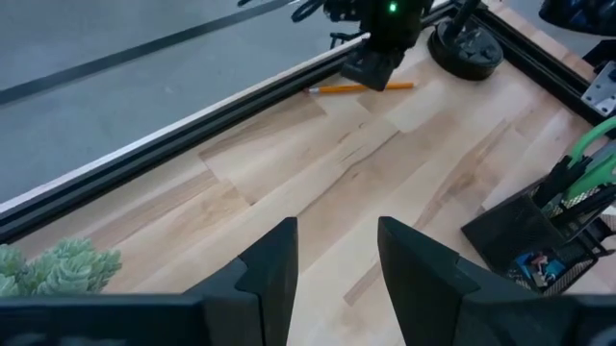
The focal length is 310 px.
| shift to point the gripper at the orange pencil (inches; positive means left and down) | -1.4, -0.7 |
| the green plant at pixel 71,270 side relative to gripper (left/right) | left |
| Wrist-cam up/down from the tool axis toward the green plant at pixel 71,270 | down |
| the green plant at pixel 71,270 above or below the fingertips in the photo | below |
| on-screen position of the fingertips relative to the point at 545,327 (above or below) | above |
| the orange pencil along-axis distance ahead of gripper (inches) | 14.5 |
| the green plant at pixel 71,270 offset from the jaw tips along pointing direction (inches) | 1.5 |
